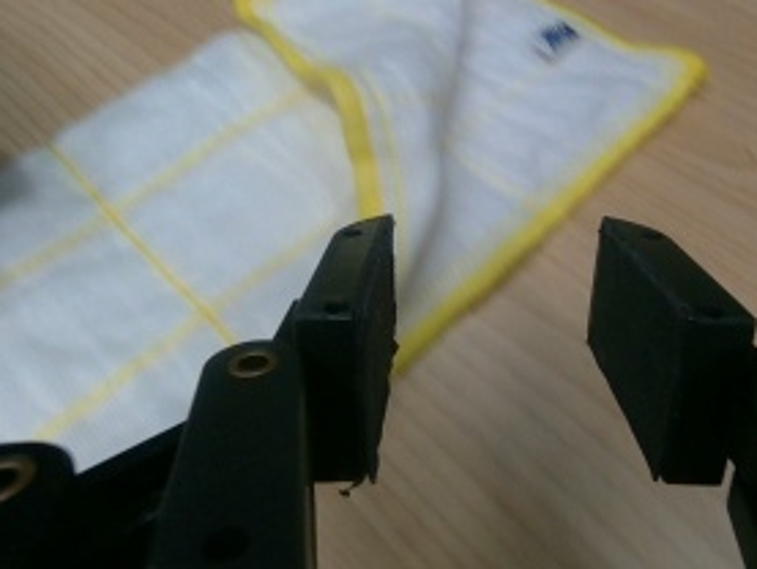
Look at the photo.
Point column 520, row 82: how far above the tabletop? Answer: It's 0 millimetres up.
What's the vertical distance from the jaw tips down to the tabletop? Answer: The drop is 55 millimetres.
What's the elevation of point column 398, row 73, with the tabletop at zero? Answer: It's 25 millimetres up.
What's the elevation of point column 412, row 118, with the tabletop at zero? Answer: Its height is 22 millimetres.
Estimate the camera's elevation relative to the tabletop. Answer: It's 152 millimetres up.
